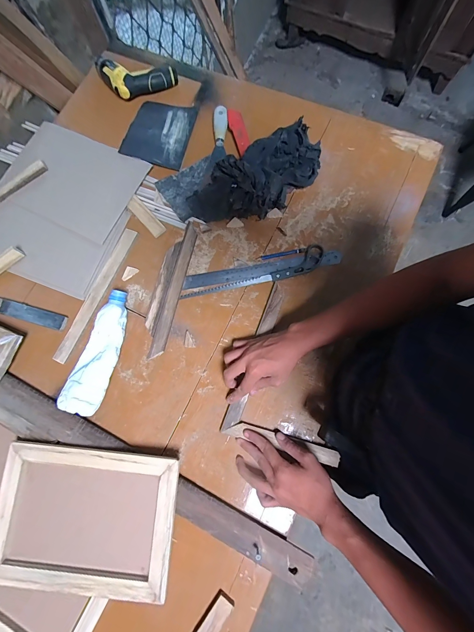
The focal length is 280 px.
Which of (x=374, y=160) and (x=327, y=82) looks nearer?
(x=374, y=160)

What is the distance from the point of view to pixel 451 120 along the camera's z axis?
1.509 metres

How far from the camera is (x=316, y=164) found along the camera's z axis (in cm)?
56.7

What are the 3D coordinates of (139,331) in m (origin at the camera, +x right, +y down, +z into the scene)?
(-0.193, 0.032, 0.546)

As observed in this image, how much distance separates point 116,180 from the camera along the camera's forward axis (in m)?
0.594

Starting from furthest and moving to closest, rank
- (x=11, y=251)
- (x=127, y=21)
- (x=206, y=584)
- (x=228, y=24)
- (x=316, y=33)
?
(x=316, y=33), (x=228, y=24), (x=127, y=21), (x=11, y=251), (x=206, y=584)

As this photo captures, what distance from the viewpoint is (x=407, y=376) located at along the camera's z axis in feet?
0.892

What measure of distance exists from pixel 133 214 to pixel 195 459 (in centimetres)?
49.7

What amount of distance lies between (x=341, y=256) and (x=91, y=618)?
30.86 inches

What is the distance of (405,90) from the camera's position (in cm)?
148.3

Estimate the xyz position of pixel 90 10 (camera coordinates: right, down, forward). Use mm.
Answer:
(-395, -828, 745)

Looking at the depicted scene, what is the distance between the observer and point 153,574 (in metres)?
0.435

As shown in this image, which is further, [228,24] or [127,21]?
[228,24]

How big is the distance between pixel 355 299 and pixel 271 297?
6.39 inches

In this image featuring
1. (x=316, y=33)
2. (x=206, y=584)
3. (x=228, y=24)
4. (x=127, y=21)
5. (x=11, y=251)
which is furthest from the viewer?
(x=316, y=33)

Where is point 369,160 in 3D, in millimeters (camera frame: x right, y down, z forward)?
(286, -335, 594)

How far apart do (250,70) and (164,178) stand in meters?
1.482

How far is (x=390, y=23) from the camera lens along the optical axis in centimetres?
131.9

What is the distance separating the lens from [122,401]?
513 mm

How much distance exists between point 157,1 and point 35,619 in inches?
69.64

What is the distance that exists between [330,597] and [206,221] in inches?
59.41

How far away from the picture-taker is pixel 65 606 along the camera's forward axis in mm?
460

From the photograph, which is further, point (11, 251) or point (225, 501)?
point (11, 251)
